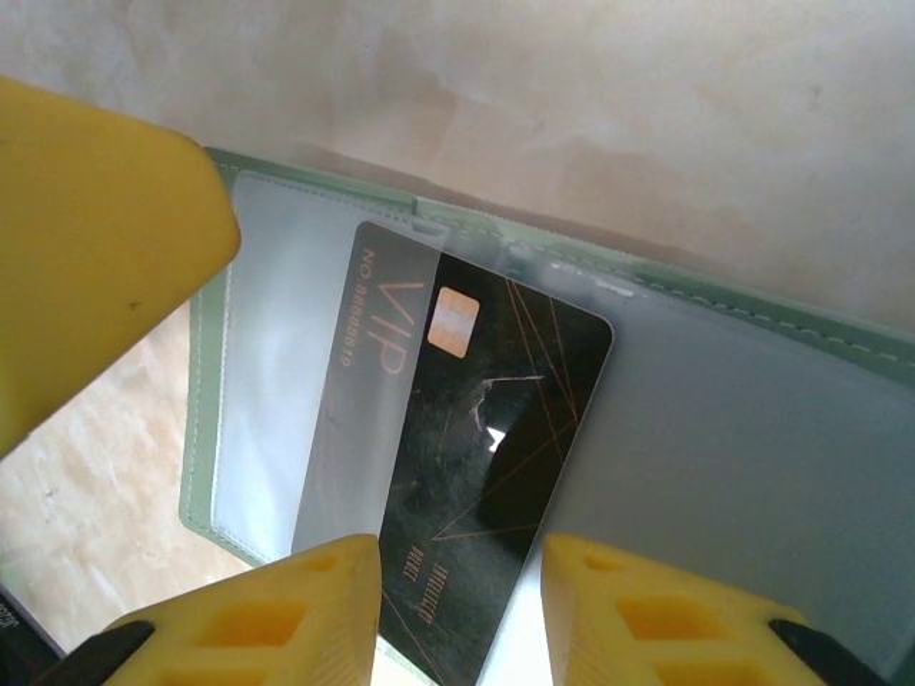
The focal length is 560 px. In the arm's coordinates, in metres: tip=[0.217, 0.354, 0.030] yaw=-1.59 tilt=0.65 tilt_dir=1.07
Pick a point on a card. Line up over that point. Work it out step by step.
Card: pixel (486, 415)
Going straight down, the gripper lands at: (507, 524)
Offset right in the picture: about -0.005 m
Offset up in the picture: about 0.021 m
Picture right, in the arm's axes = (cos(yaw), sin(yaw)) = (cos(-1.59), sin(-1.59)) = (-0.019, -1.000)
Picture up, in the arm's axes = (-sin(yaw), cos(yaw)) = (1.000, -0.019)
Move = offset right * picture right + offset up * picture up = -0.005 * (-0.019, -1.000) + 0.021 * (1.000, -0.019) = (0.021, 0.005) m
New position = tip + move = (0.217, 0.354) + (0.021, 0.005) = (0.238, 0.359) m
Length of the move = sqrt(0.021^2 + 0.005^2) = 0.022 m
Already lined up (within 0.02 m)? 0.022 >= 0.02, so no
